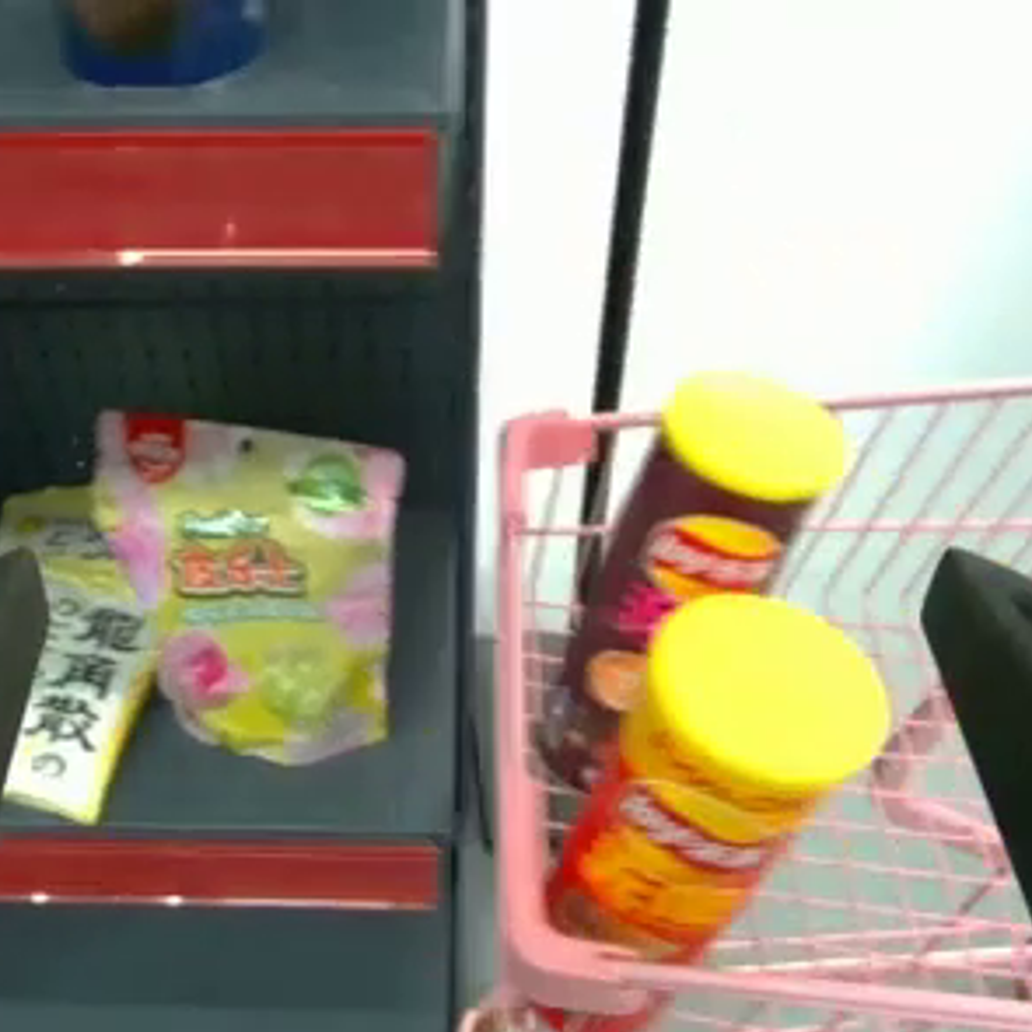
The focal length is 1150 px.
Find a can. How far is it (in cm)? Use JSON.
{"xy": [757, 722], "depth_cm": 32.1}
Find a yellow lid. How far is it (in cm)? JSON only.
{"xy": [750, 432], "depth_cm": 42.3}
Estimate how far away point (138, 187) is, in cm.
35.2
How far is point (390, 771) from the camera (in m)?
0.684
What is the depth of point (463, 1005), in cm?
103.0
